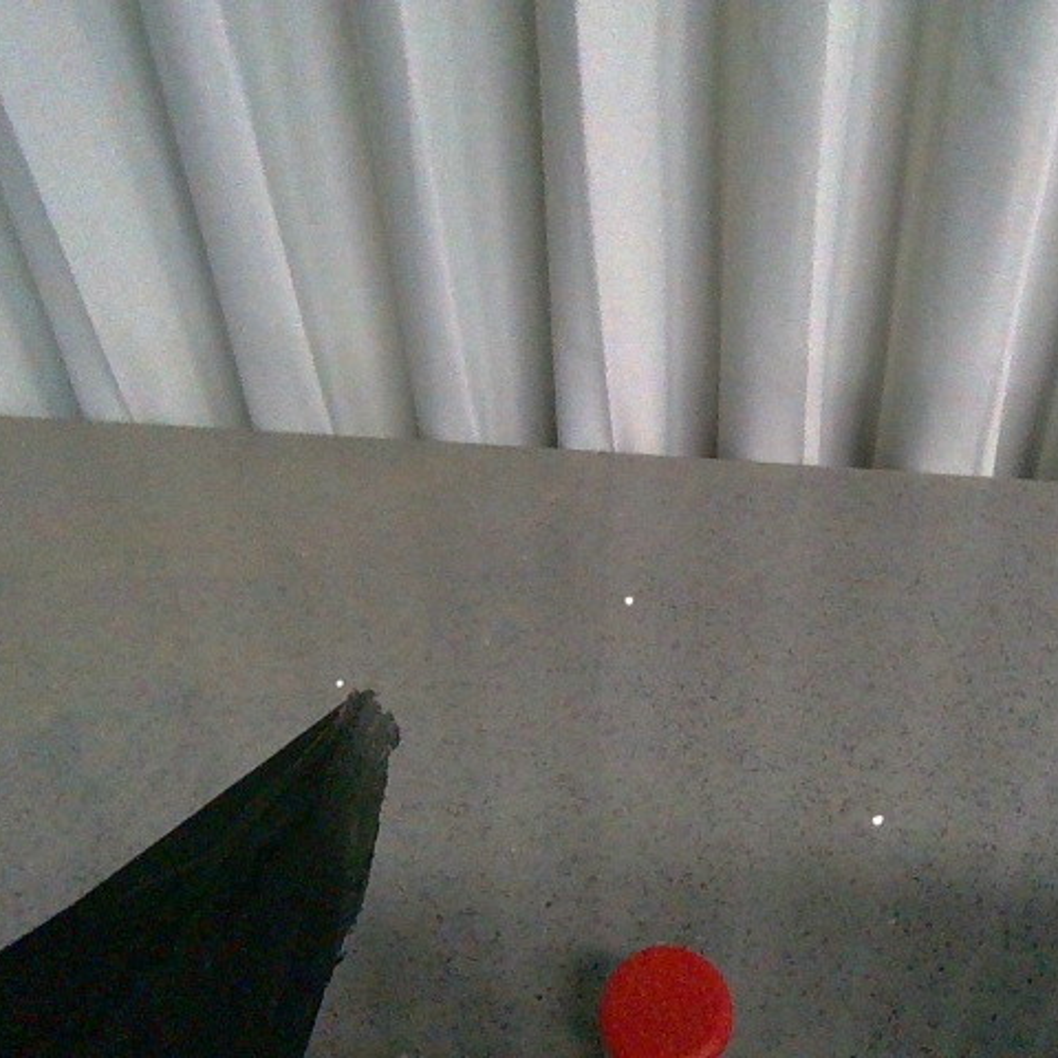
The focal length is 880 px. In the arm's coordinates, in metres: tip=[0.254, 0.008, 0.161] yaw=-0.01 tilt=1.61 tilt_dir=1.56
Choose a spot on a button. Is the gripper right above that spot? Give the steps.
Button: at (668, 1001)
Where the gripper would land: below the image
Gap right in the image ≈ -0.002 m
Gap up in the image ≈ 0.078 m
Image right, in the arm's axes = (cos(yaw), sin(yaw)) = (cos(-0.01), sin(-0.01)) = (1.000, -0.010)
Image up, in the arm's axes = (-sin(yaw), cos(yaw)) = (0.010, 1.000)
Move = gap right × image right + gap up × image up = -0.002 × (1.000, -0.010) + 0.078 × (0.010, 1.000) = (-0.001, 0.078) m
Goal = tip + move = (0.254, 0.008) + (-0.001, 0.078) = (0.253, 0.086) m
Length of the move = √((-0.001)² + 0.078²) = 0.078 m
Lined up (within 0.02 m)? 0.078 ≥ 0.02, so no
